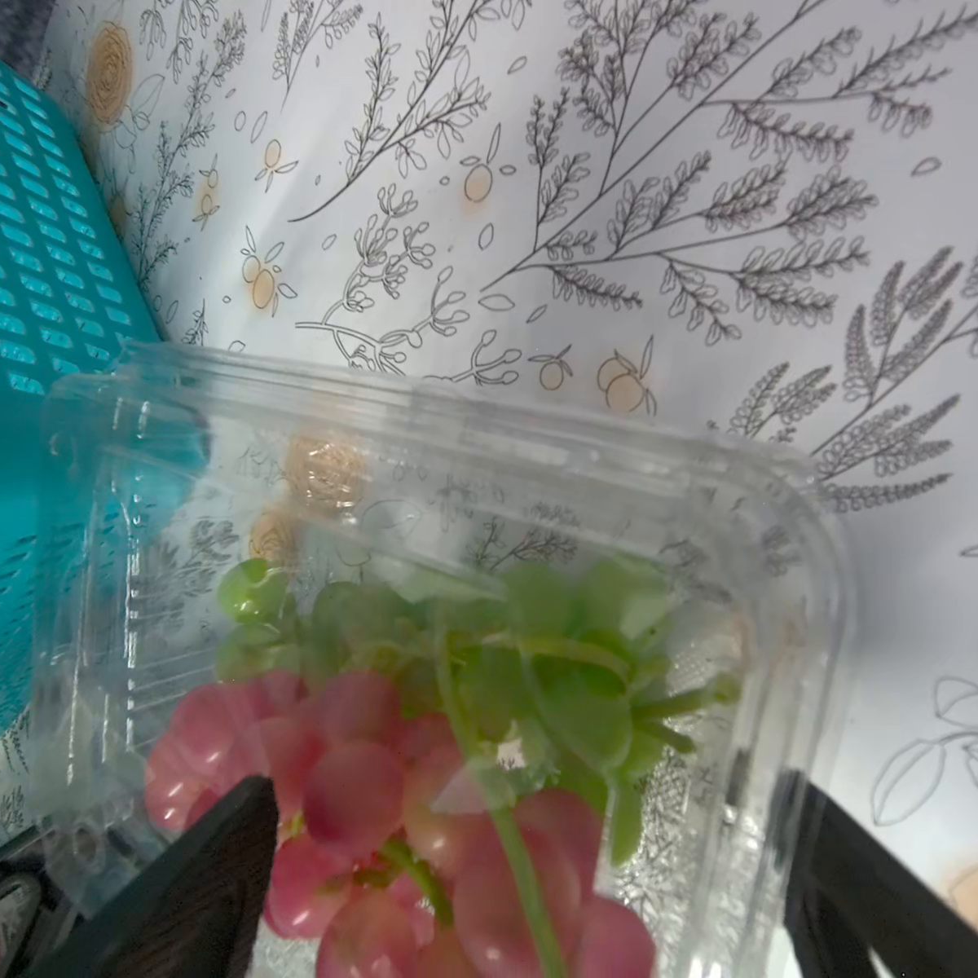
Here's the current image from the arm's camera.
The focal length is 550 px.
1. Are my fingertips within 2 centimetres of the container seen at column 663, row 704? Return a boolean.
False
